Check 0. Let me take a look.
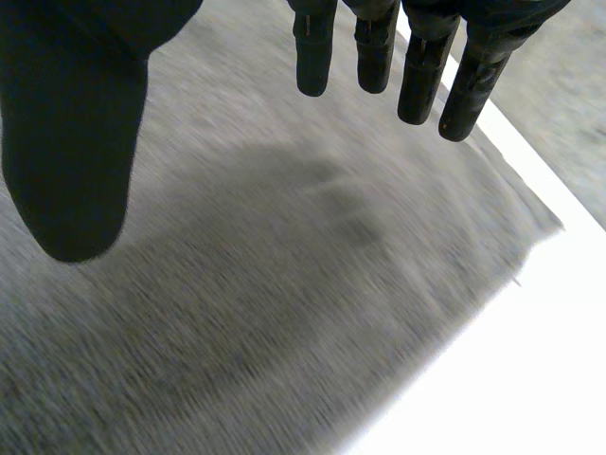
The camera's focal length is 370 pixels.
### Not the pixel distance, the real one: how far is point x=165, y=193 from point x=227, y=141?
Measured point to point, point x=165, y=193 and point x=227, y=141 are 5.9 cm apart.

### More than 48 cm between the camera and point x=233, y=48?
No.

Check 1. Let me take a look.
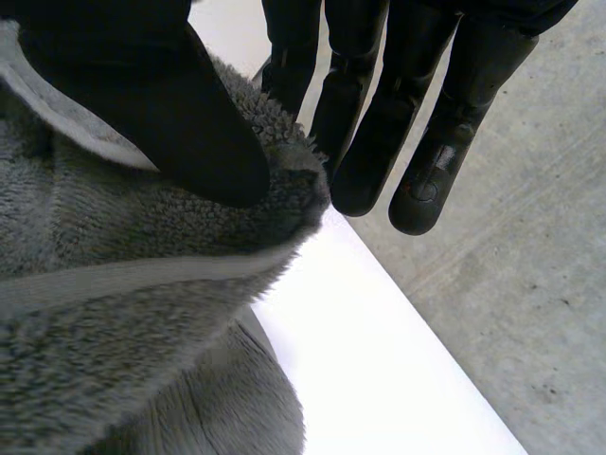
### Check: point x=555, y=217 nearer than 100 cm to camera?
Yes.

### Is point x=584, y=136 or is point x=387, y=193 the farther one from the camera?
Of point x=584, y=136 and point x=387, y=193, the one sitting further away is point x=387, y=193.

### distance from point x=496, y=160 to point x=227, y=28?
Going straight from point x=496, y=160 to point x=227, y=28 covers 52.9 cm.

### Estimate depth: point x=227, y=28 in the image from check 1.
The distance from the camera to point x=227, y=28 in the image from check 1 is 70.0 cm.

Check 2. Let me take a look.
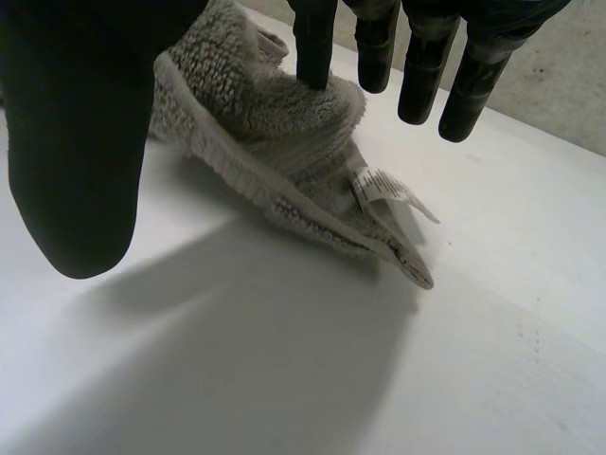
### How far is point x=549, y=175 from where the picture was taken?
In this image, the depth of point x=549, y=175 is roughly 46.0 cm.

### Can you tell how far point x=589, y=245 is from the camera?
The distance between the lens and point x=589, y=245 is 36.8 cm.

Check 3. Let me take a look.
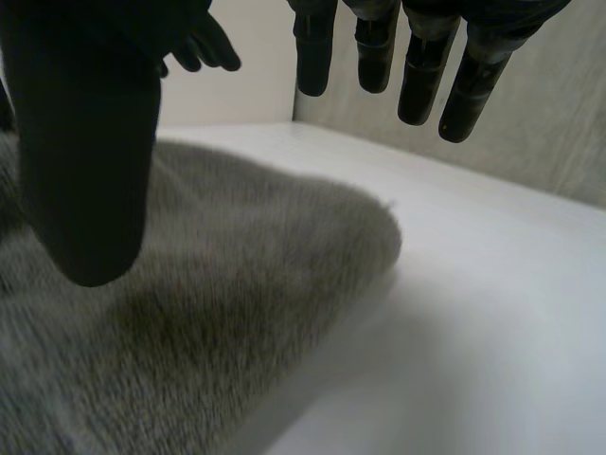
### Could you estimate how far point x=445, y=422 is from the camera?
Point x=445, y=422 appears at a camera distance of 16.6 cm.

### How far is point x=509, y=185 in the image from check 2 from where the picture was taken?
Point x=509, y=185 in the image from check 2 sits 42.2 cm from the camera.

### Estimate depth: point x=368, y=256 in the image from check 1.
From the lens, point x=368, y=256 in the image from check 1 is about 61.6 cm away.

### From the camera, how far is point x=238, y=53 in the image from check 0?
The camera is separated from point x=238, y=53 in the image from check 0 by 27.0 cm.

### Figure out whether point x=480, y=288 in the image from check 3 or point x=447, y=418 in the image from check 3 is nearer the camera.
Of point x=447, y=418 in the image from check 3 and point x=480, y=288 in the image from check 3, the camera is closer to point x=447, y=418 in the image from check 3.

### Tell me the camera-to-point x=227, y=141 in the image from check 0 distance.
In camera coordinates, point x=227, y=141 in the image from check 0 has a depth of 23.3 cm.

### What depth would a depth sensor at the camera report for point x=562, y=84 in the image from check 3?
The distance between the lens and point x=562, y=84 in the image from check 3 is 50.4 cm.

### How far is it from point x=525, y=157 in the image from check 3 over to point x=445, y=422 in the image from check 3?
The direct distance between point x=525, y=157 in the image from check 3 and point x=445, y=422 in the image from check 3 works out to 51.2 cm.

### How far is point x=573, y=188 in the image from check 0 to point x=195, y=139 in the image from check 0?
The distance of point x=573, y=188 in the image from check 0 from point x=195, y=139 in the image from check 0 is about 58.2 cm.

